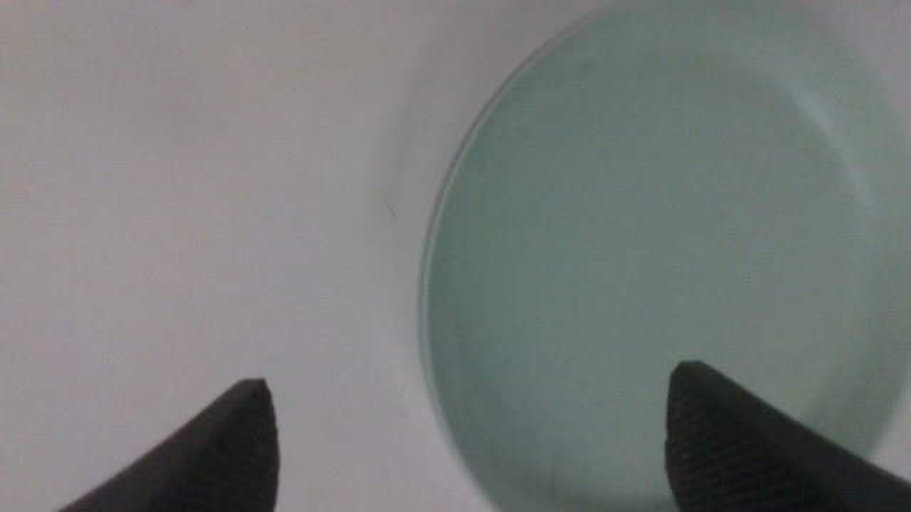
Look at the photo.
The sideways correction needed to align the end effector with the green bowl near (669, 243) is 7.1 centimeters to the right.
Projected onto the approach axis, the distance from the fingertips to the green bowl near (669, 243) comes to 11.3 centimeters.
